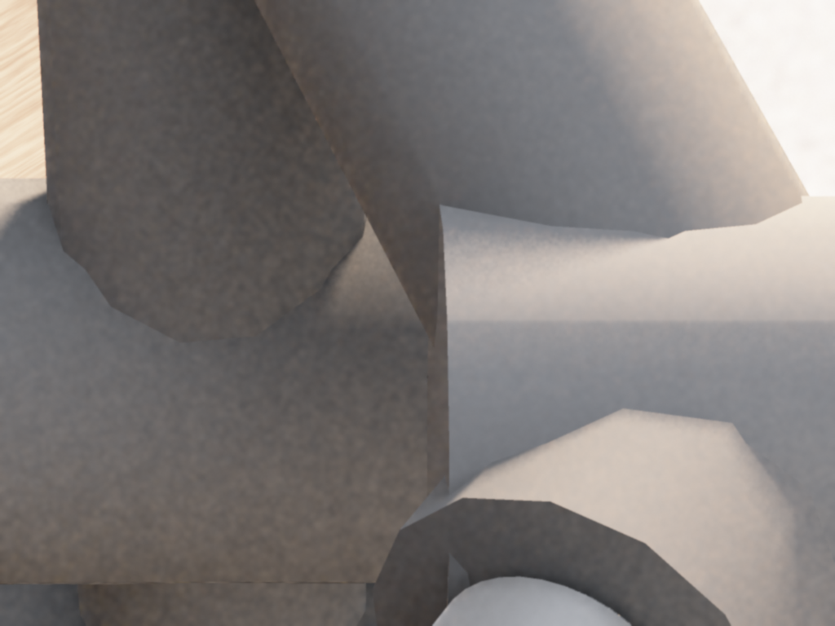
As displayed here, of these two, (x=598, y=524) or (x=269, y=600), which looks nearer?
(x=598, y=524)

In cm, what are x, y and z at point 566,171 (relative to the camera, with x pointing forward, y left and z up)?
(51.2, -2.8, 2.7)

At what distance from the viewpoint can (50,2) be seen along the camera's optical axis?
630 mm

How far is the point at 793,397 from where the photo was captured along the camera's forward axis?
0.487 metres

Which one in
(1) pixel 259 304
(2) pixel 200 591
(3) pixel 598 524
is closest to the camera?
(3) pixel 598 524

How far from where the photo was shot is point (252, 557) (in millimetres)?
671

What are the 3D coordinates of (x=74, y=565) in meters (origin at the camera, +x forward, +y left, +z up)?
(0.673, 0.085, -0.063)

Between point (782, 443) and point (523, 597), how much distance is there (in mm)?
56

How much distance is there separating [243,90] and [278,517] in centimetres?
10.8

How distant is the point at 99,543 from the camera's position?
2.176ft

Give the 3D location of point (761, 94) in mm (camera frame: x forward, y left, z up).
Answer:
(792, -100, 64)

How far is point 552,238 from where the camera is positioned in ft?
1.659

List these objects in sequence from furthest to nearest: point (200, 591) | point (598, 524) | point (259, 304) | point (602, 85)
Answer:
point (200, 591)
point (259, 304)
point (602, 85)
point (598, 524)

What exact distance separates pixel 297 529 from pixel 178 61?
12.2cm

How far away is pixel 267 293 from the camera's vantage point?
0.646m

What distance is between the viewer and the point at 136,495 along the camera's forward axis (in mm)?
655

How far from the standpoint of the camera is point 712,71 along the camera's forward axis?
53.0 cm

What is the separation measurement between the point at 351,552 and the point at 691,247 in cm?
19.2

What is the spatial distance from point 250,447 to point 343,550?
0.039m

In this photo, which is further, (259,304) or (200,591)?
(200,591)

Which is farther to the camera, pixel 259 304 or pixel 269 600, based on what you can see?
pixel 269 600

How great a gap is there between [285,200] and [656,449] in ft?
0.603

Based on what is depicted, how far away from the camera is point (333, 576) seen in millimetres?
681
